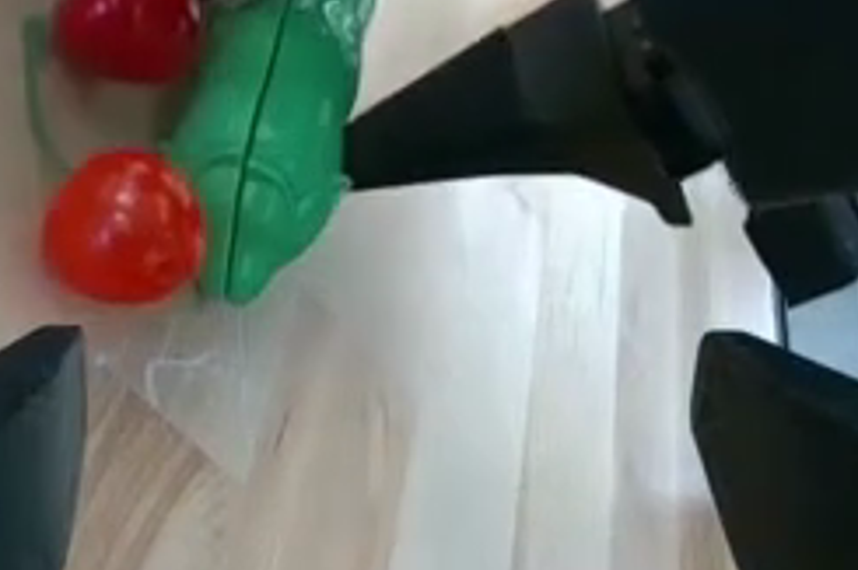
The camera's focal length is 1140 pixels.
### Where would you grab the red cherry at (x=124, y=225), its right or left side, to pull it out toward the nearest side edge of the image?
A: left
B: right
A

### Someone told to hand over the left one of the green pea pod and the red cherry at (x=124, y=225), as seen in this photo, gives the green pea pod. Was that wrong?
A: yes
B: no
A

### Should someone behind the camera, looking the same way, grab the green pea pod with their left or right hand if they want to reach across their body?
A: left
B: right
B

